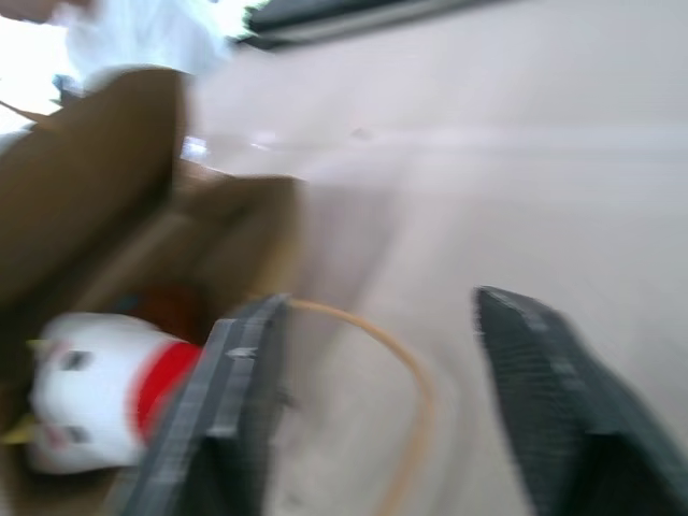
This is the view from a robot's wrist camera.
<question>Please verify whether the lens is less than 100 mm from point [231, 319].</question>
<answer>yep</answer>
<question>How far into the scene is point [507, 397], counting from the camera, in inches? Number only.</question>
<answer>3.3</answer>
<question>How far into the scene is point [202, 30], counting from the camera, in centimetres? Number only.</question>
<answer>84.2</answer>
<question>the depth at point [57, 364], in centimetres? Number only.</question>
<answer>18.2</answer>
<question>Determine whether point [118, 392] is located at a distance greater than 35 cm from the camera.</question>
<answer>nope</answer>
